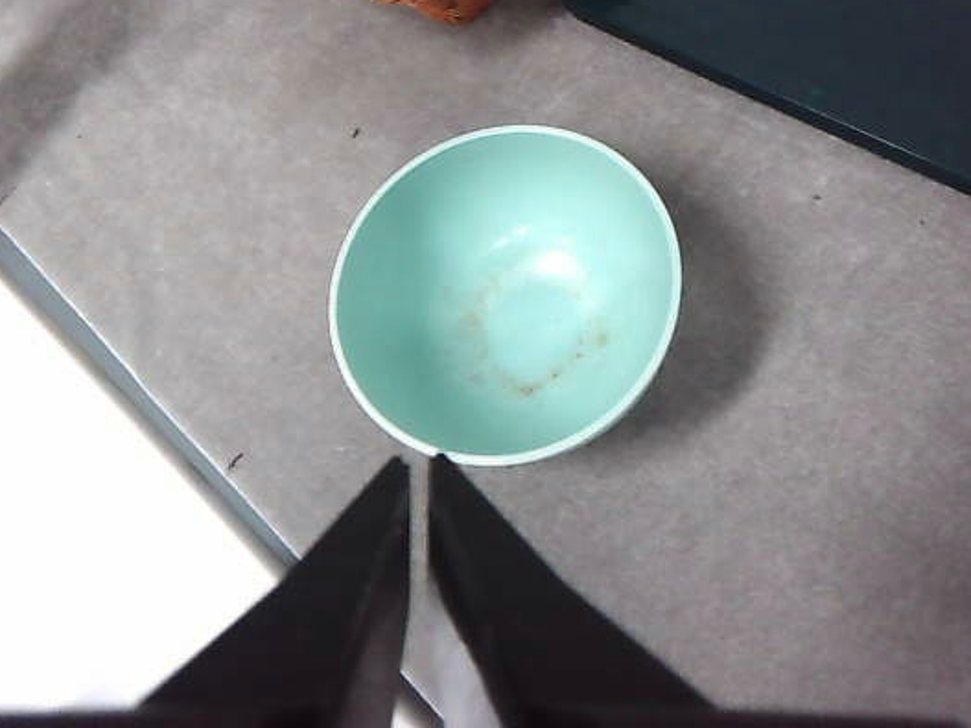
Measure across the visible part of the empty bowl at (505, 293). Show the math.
Real size ≈ 12.0 cm
Edges: (330, 296), (680, 296)
Size in the image = 680 - 330 = 350 px
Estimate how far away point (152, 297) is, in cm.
39.7
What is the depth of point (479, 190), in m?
0.32
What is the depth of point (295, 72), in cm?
41.6
